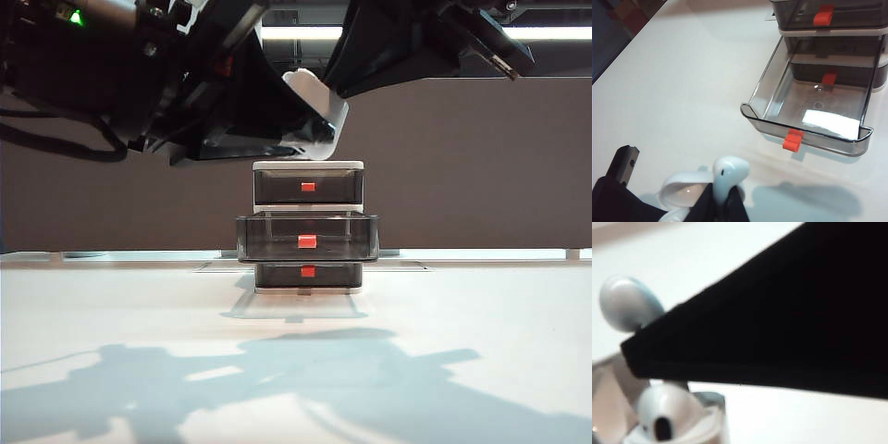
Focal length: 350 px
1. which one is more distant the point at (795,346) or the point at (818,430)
the point at (818,430)
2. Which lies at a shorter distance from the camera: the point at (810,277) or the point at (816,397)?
the point at (810,277)
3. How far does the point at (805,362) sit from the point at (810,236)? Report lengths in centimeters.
2.6 centimeters
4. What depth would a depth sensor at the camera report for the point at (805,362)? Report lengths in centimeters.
7.7 centimeters
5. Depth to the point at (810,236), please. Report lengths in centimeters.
7.2 centimeters
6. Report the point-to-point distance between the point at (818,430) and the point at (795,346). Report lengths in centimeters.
26.3 centimeters
